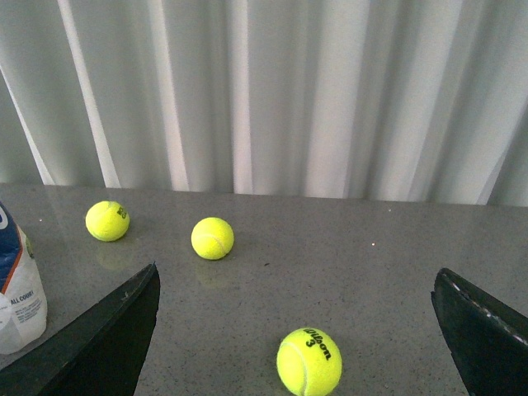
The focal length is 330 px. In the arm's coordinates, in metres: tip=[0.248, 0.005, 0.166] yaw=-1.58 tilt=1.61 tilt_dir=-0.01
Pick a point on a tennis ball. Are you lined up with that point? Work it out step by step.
Tennis ball: pixel (308, 360)
Where the gripper would land if it went straight down: below the image
Gap right in the image ≈ 0.030 m
Gap up in the image ≈ 0.132 m
Image right, in the arm's axes = (cos(yaw), sin(yaw)) = (cos(-1.58), sin(-1.58)) = (-0.009, -1.000)
Image up, in the arm's axes = (-sin(yaw), cos(yaw)) = (1.000, -0.009)
Move = gap right × image right + gap up × image up = 0.030 × (-0.009, -1.000) + 0.132 × (1.000, -0.009) = (0.132, -0.031) m
Goal = tip + move = (0.248, 0.005) + (0.132, -0.031) = (0.380, -0.026) m
Distance to move = √(0.132² + (-0.031)²) = 0.136 m
Lined up (within 0.02 m)? 0.136 ≥ 0.02, so no
